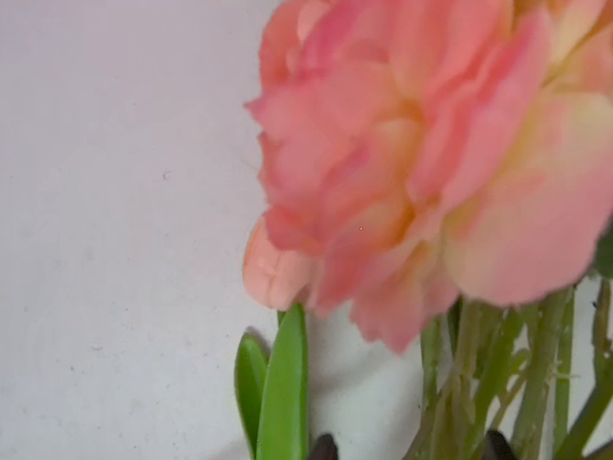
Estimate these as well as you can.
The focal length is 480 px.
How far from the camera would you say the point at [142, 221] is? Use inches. Around 9.5 inches.
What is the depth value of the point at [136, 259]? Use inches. Around 9.4 inches.
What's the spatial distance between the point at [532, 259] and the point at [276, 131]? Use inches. Around 1.6 inches.
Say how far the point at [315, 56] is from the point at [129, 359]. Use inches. Around 7.9 inches.
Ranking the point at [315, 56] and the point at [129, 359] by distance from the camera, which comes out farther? The point at [129, 359].
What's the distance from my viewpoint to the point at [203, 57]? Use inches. Around 9.4 inches.
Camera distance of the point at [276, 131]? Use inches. Around 2.6 inches.
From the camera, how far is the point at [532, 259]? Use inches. Around 2.6 inches.
